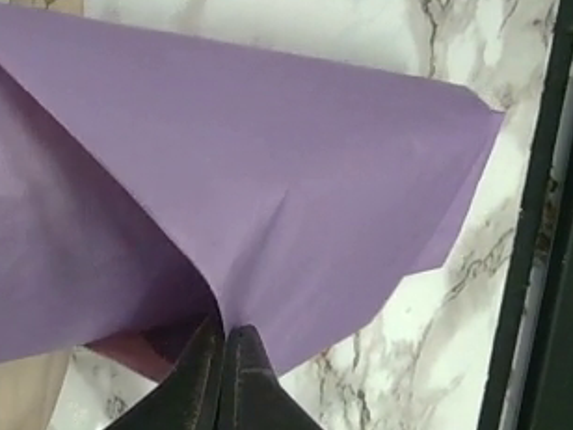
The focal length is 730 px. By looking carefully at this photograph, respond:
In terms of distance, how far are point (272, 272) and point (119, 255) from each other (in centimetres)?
3.3

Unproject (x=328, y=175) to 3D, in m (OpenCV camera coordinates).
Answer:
(0.009, -0.008, 0.158)

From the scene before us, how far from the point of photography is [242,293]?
5.61 inches

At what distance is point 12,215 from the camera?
13.5 centimetres

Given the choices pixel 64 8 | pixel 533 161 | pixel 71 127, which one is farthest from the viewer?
pixel 533 161

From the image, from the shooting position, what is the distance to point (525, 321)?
336 mm

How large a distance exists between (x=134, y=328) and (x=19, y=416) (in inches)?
2.78

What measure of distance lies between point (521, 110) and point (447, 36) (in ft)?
0.170

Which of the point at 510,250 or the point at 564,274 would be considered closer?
the point at 510,250

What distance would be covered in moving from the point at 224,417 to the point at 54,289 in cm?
6.6

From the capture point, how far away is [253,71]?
0.168m

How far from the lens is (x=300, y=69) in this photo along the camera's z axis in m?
0.179

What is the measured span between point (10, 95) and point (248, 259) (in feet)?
0.178

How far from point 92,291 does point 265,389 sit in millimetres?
62

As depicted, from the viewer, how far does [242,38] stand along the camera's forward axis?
22.7 cm

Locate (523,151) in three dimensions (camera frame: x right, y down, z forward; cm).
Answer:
(9.7, -2.6, 30.4)

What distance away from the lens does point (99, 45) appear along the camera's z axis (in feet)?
0.475

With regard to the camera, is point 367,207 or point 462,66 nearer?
point 367,207

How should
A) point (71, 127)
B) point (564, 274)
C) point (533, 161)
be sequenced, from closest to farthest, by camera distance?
point (71, 127) → point (533, 161) → point (564, 274)

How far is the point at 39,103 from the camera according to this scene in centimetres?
12.7

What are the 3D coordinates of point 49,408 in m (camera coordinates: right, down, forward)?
(-0.073, 0.059, 0.217)

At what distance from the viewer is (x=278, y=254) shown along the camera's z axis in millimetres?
150

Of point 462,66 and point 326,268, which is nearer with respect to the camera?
point 326,268
